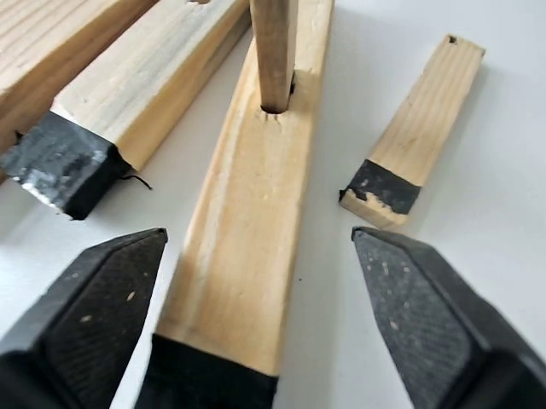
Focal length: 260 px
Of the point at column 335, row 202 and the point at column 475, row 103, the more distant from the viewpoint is the point at column 475, row 103.
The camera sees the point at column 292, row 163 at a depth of 0.102 m.
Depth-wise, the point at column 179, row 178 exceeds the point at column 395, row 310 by 0.050 m.
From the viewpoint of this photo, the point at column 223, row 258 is 0.087 m away.
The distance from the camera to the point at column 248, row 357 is 0.075 m.
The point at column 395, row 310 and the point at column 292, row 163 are 0.062 m apart.
